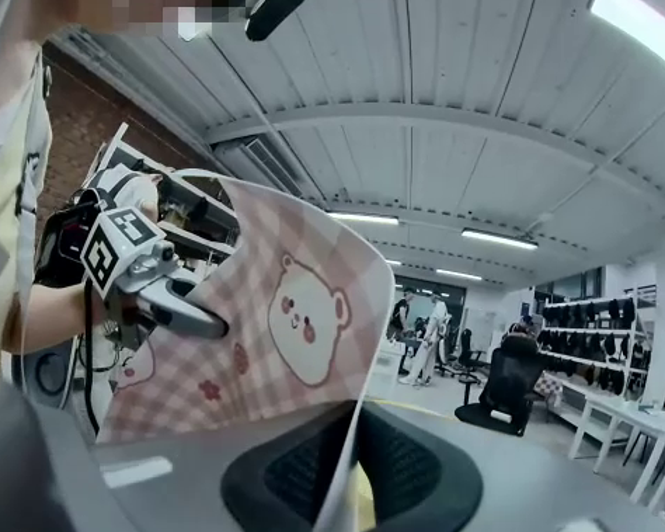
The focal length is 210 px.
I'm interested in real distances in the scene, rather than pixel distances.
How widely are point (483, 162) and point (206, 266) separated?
3.283 metres

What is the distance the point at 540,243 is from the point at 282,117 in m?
4.208

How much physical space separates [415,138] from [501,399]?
2.725 metres

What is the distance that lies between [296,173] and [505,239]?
3318mm

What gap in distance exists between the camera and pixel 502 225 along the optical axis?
2.841 m

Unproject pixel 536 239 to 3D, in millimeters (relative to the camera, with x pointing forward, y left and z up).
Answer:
(2629, -3410, 584)

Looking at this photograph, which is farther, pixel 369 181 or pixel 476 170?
pixel 369 181

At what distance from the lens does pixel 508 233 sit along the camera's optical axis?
2838 mm

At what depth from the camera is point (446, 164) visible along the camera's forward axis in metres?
2.184

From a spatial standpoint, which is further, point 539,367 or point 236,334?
point 539,367

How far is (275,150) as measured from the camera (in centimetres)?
273.2

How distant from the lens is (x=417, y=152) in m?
2.177

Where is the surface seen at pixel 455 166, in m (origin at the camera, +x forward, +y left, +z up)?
(2.154, -1.396, 1.221)

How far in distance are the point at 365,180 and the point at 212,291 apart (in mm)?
3172

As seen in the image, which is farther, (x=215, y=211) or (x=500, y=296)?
(x=500, y=296)

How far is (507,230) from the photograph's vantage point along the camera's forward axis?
2.838 meters

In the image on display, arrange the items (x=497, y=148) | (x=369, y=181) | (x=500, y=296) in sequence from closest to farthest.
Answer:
(x=497, y=148) < (x=369, y=181) < (x=500, y=296)

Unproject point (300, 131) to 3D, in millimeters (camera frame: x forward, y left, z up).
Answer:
(2372, 404, 1612)

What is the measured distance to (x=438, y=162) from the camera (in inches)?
86.58

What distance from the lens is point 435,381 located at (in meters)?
3.547

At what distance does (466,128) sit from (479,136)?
0.387 metres

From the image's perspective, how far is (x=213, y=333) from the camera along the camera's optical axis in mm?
216

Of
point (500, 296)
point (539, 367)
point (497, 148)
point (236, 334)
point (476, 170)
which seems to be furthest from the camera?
point (500, 296)
